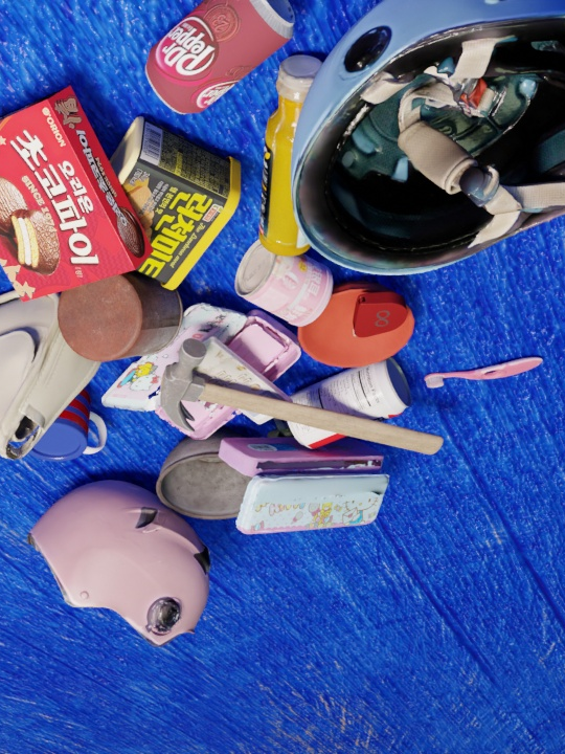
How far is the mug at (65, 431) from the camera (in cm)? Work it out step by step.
Edges: (87, 391), (30, 455)
Physical size: about 9.9 cm
Size in the image = sqrt((87 - 30)^2 + (455 - 391)^2) = 86 px
Focal length: about 960 px
Depth = focal length * physical size / size in the image = 960 * 9.9 / 86 = 110.5 cm
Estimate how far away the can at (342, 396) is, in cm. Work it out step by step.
Edges: (288, 428), (407, 379)
Physical size: about 14.7 cm
Size in the image = sqrt((407 - 288)^2 + (428 - 379)^2) = 129 px
Depth = focal length * physical size / size in the image = 960 * 14.7 / 129 = 109.4 cm
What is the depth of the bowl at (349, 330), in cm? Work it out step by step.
Edges: (297, 328), (414, 327)
Physical size: about 12.3 cm
Size in the image = sqrt((414 - 297)^2 + (328 - 327)^2) = 117 px
Depth = focal length * physical size / size in the image = 960 * 12.3 / 117 = 100.9 cm
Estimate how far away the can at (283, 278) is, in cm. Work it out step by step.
Edges: (241, 260), (327, 305)
Physical size: about 9.6 cm
Size in the image = sqrt((327 - 241)^2 + (305 - 260)^2) = 97 px
Depth = focal length * physical size / size in the image = 960 * 9.6 / 97 = 95.0 cm
